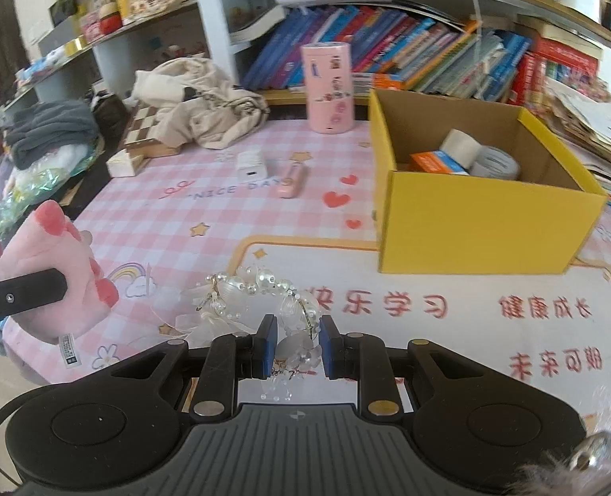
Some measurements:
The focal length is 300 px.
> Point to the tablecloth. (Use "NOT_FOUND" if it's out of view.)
(166, 225)
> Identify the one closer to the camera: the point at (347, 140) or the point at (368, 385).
The point at (368, 385).
